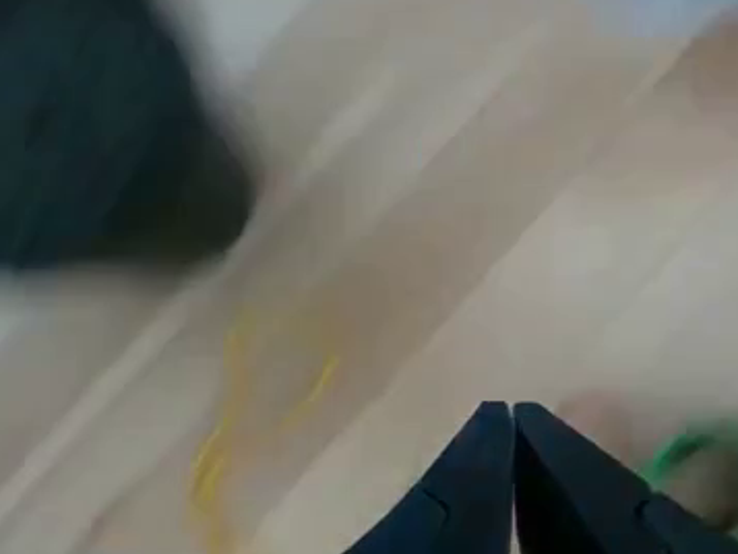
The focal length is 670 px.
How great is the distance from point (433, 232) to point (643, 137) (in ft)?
0.293

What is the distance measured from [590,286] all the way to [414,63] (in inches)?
4.66

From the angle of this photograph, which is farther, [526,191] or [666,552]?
[526,191]

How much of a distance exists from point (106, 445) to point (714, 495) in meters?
0.237

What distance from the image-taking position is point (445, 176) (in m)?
0.270

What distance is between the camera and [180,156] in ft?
0.674

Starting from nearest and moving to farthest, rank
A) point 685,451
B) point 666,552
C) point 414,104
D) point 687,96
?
point 666,552 < point 685,451 < point 687,96 < point 414,104

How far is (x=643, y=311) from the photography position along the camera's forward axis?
0.240 metres

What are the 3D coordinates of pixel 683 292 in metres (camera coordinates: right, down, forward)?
(0.116, 0.006, 0.238)

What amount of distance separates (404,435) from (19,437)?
16.7 cm

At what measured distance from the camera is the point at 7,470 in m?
0.292

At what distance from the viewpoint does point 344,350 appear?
0.872 ft

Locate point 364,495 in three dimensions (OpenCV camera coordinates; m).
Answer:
(-0.001, 0.083, 0.252)

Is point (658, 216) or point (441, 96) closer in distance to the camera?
point (658, 216)

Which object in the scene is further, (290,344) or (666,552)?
(290,344)

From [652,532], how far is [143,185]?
0.174m

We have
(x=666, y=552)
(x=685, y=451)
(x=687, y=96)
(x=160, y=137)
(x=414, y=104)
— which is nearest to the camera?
(x=666, y=552)

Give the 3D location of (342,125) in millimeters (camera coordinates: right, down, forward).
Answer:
(-10, -63, 286)

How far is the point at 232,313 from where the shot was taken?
0.281 m

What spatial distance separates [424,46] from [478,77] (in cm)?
2.7

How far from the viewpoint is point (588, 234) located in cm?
25.1

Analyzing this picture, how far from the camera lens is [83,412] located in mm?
288

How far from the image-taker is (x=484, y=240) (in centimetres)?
26.1
